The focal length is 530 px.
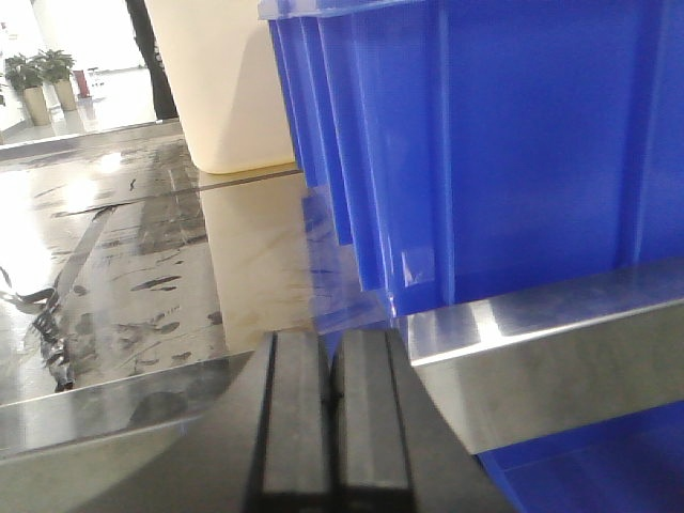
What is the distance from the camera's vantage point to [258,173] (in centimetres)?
59.3

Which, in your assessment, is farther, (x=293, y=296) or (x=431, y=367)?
(x=293, y=296)

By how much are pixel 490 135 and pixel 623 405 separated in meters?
0.138

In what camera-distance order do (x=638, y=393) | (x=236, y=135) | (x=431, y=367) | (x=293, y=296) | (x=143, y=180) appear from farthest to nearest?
(x=143, y=180)
(x=236, y=135)
(x=293, y=296)
(x=638, y=393)
(x=431, y=367)

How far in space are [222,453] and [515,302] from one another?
205mm

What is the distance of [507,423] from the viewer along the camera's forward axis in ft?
0.779

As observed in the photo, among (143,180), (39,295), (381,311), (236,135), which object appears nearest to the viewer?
(381,311)

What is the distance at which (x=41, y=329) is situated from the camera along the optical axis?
0.334 metres

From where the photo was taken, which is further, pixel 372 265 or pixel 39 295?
pixel 39 295

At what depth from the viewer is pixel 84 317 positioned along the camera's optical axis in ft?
1.118

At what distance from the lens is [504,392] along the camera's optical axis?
0.760ft

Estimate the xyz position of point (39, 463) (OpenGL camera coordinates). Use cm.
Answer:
(-11.7, -9.2, -21.4)

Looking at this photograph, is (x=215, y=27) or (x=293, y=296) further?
(x=215, y=27)

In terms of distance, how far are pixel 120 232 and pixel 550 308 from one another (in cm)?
37.9

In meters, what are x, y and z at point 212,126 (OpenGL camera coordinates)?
(-0.129, 0.119, -0.579)

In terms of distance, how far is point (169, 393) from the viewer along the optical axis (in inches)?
9.48

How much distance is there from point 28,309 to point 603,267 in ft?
1.180

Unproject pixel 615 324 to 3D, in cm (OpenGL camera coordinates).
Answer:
(12.4, -3.9, -23.0)

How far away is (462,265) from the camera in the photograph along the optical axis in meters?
0.258

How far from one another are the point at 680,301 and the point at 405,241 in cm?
12.1

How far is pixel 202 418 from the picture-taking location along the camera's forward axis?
0.276ft

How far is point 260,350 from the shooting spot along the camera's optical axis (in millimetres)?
106

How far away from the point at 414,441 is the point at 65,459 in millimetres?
191
